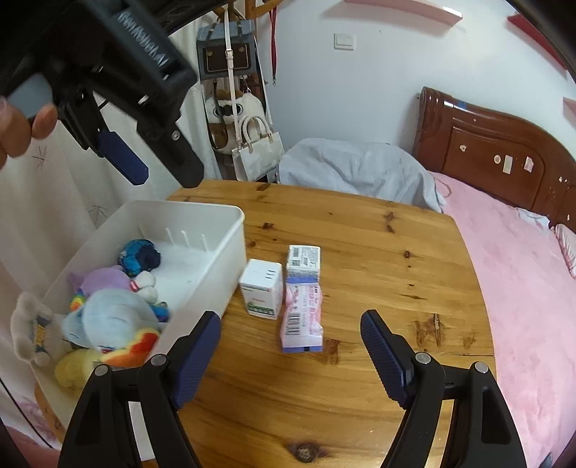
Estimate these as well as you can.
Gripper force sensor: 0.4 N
### What's the camera depth reading for the white box at (x=261, y=293)? (Unit: inches) Leave out the unit.
8.4

### Tell which is farther away: the spot at (x=304, y=259) or the pink packet at (x=302, y=320).
spot at (x=304, y=259)

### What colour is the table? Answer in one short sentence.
The table is brown.

### Tell me by how much the surface at (x=423, y=161) is farther from the camera than the surface at (x=174, y=278). (Unit: inches) Leave out the unit.
20.7

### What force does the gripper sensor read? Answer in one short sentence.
The gripper force sensor reads 0.4 N.

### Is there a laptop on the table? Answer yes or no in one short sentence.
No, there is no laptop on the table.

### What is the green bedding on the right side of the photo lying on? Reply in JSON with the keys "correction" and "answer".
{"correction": "The bedding is pink, not green.", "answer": "It is lying on a bed."}

